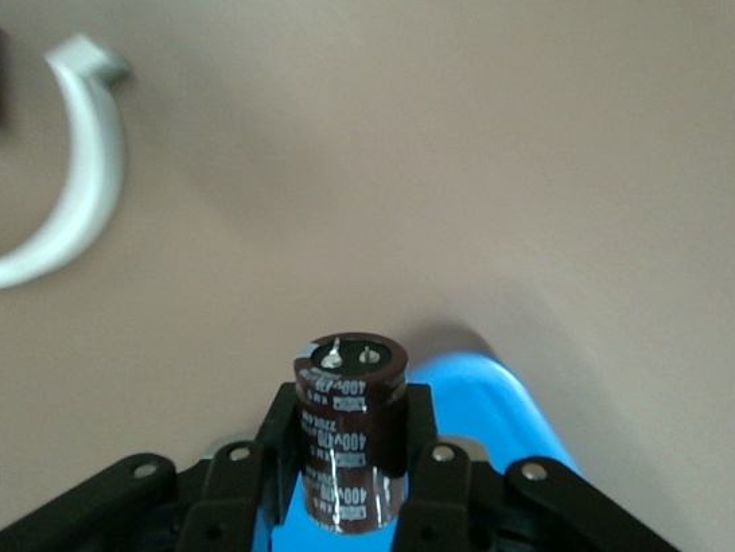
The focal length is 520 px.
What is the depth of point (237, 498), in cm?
9.6
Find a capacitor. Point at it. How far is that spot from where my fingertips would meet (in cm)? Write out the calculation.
Where the fingertips would meet: pixel (353, 431), depth ≈ 16.4 cm
Capacitor: pixel (350, 432), depth ≈ 12.6 cm
Ahead = object depth - fingertip depth = 12.6 - 16.4 = -3.8 cm
Right of the fingertips ≈ 0.2 cm
Down from the fingertips ≈ -1.4 cm
Straight-line distance = √(ahead² + right² + down²) = √((-3.8)² + 0.2² + (-1.4)²) = 4.1 cm
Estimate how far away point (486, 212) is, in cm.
31.5
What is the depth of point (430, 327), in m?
0.326
